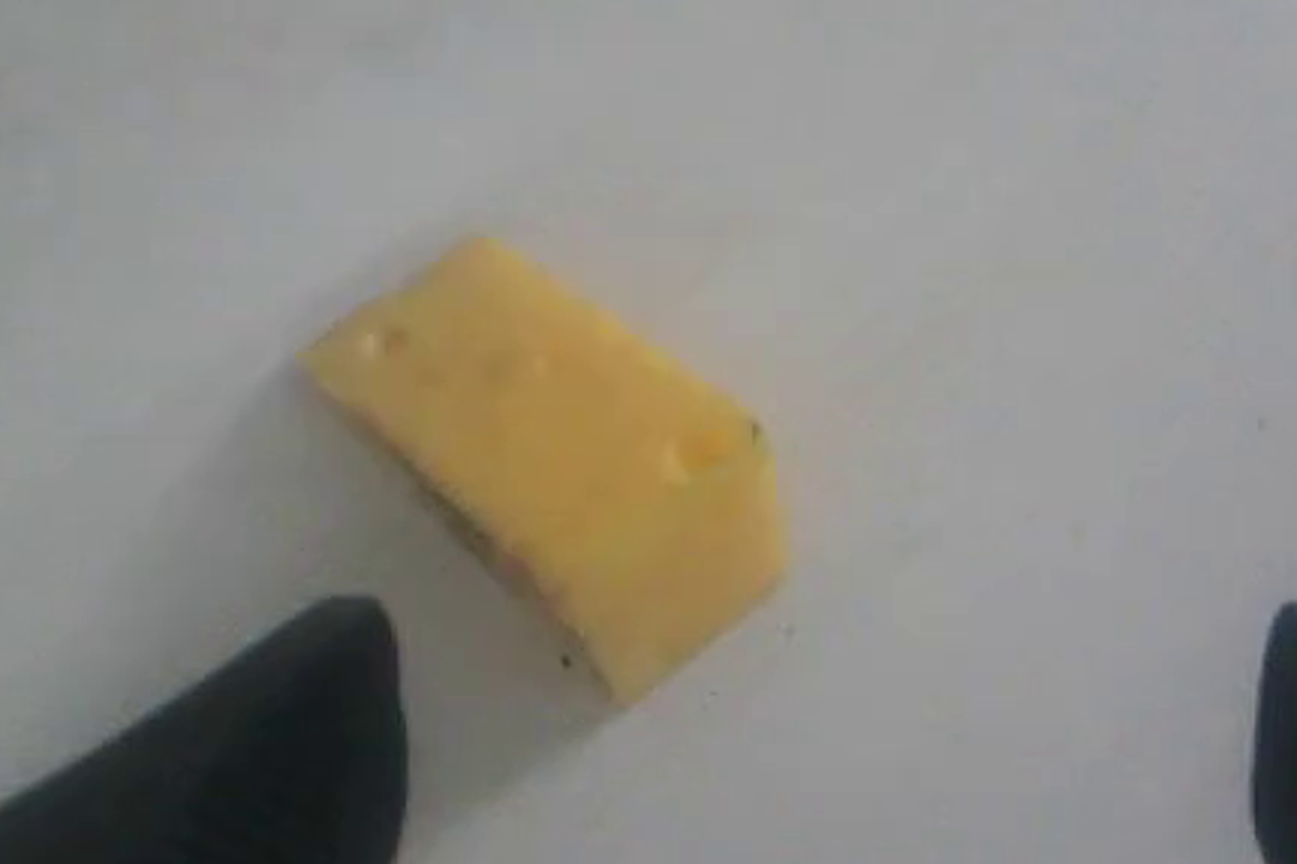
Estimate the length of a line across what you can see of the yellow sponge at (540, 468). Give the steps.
Real span ~ 3.2 cm
Endpoints: (475, 531), (663, 352)
Apparent span = sqrt((663 - 475)**2 + (531 - 352)**2) = 260 px
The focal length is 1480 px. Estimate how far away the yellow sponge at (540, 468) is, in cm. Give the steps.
Depth = focal length * real span / apparent span = 1480 * 3.2 / 260 = 18.2 cm
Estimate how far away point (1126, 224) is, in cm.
25.3
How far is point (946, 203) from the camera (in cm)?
24.8
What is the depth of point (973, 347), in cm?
24.1
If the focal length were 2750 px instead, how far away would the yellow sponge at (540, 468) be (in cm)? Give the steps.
Depth = focal length * real span / apparent span = 2750 * 3.2 / 260 = 33.8 cm
